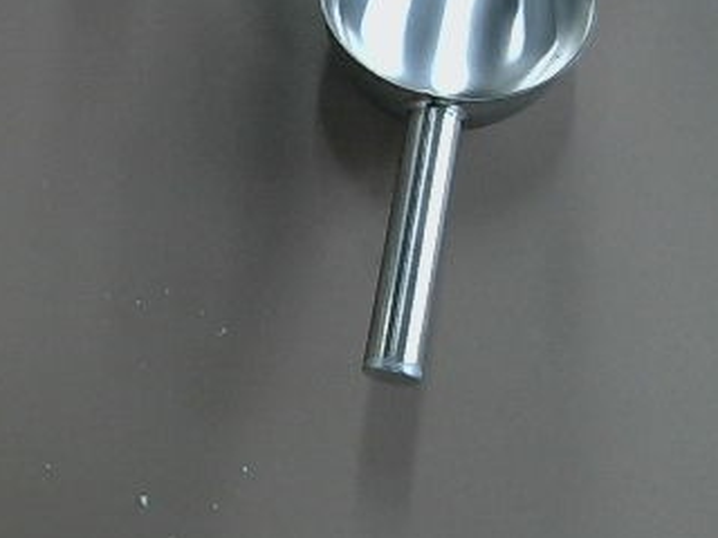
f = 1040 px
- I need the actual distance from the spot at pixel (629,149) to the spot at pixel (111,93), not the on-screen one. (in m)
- Looks like 0.197 meters.
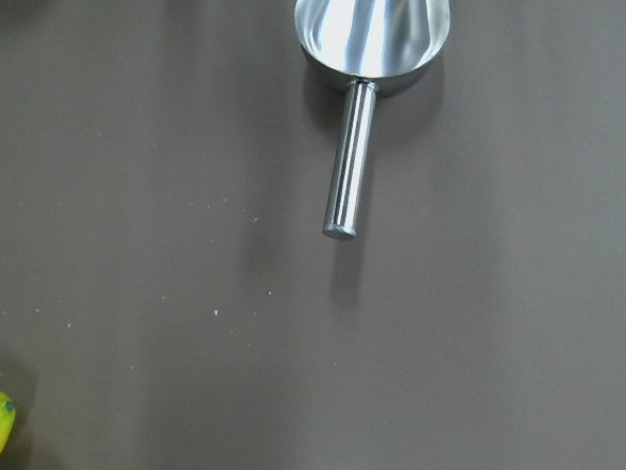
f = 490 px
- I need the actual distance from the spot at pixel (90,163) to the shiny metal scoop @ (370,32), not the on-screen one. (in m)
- Looks like 0.208 meters.
